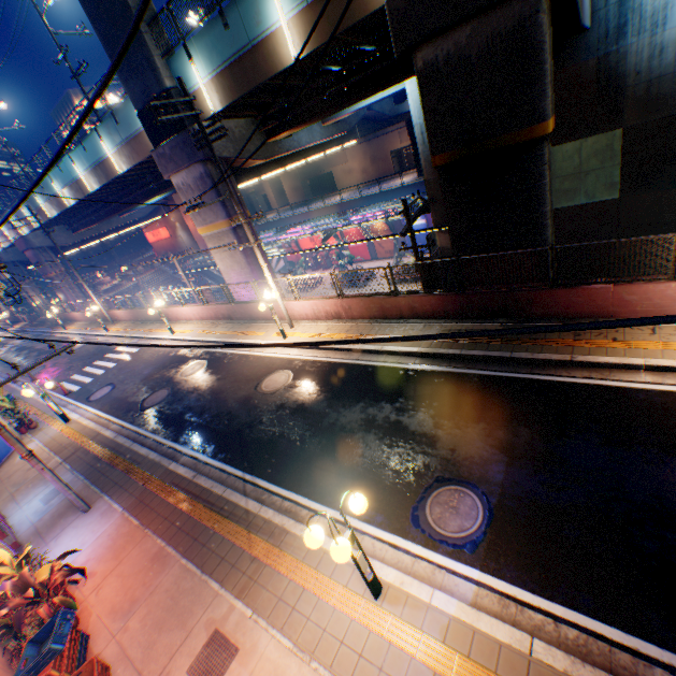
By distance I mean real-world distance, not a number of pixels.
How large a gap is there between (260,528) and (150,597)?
2436 mm

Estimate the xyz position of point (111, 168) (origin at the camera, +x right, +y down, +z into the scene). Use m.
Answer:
(-14.30, -10.71, 21.68)

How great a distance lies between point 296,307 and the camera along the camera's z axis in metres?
16.2

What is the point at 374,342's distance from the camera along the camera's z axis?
2.27 metres

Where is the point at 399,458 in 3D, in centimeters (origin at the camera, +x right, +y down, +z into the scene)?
(144, 283, 810)

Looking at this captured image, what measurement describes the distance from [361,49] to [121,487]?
59.6 ft

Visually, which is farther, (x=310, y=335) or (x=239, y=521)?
(x=310, y=335)

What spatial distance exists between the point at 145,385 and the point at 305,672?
14821 mm

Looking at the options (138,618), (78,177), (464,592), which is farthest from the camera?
(78,177)

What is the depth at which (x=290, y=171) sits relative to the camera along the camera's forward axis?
209 ft

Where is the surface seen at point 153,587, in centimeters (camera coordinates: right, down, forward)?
(-384, 517, 712)

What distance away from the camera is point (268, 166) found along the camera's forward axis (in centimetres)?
2055

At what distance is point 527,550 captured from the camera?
5.68 meters

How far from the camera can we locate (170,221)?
4986cm

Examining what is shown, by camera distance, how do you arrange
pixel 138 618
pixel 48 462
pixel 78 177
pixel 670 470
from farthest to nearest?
pixel 78 177, pixel 48 462, pixel 138 618, pixel 670 470

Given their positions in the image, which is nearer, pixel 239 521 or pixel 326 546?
pixel 326 546

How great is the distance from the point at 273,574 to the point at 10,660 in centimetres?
536

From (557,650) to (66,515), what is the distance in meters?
12.2

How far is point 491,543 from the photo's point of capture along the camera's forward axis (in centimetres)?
595

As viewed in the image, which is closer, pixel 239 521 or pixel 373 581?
pixel 373 581

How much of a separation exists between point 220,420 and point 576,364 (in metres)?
10.8

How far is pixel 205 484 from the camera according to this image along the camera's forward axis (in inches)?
362

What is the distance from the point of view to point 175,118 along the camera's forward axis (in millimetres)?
11439
